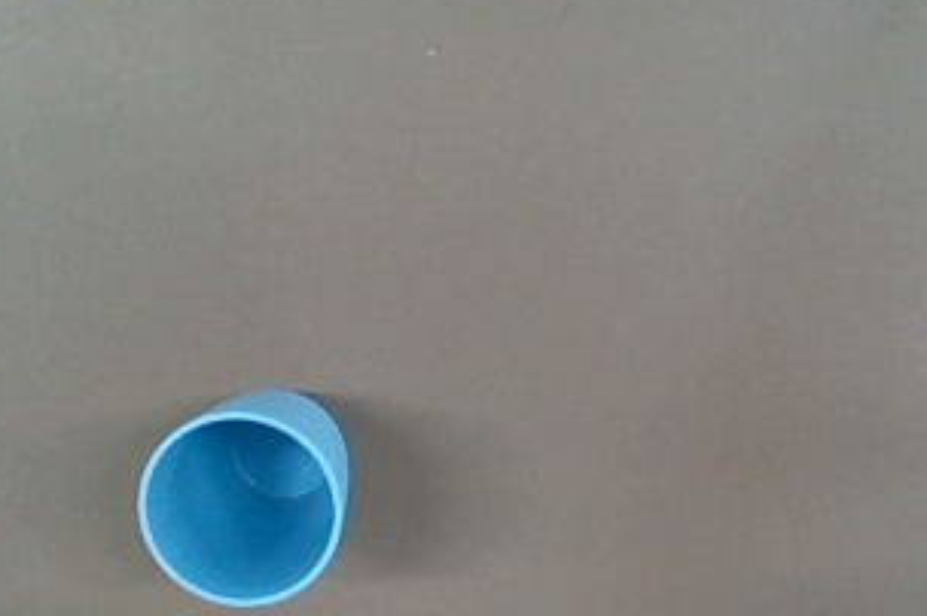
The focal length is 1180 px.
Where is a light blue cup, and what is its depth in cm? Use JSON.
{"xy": [239, 504], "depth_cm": 54.3}
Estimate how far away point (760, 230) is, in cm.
53.4
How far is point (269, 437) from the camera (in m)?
0.556
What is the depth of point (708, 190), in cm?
53.0
